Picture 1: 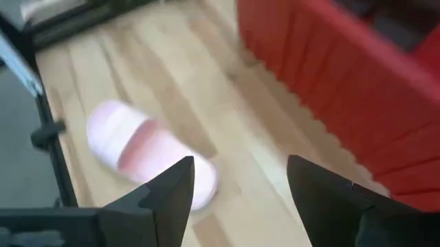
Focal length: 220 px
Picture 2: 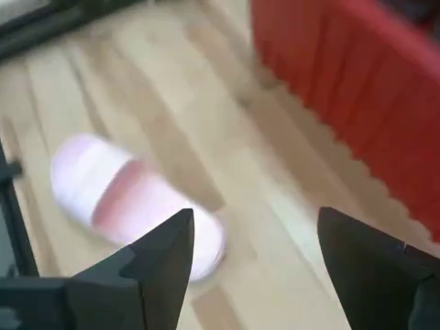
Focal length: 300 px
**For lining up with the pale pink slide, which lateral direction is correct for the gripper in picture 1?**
left

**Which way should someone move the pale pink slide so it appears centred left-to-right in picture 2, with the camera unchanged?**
right

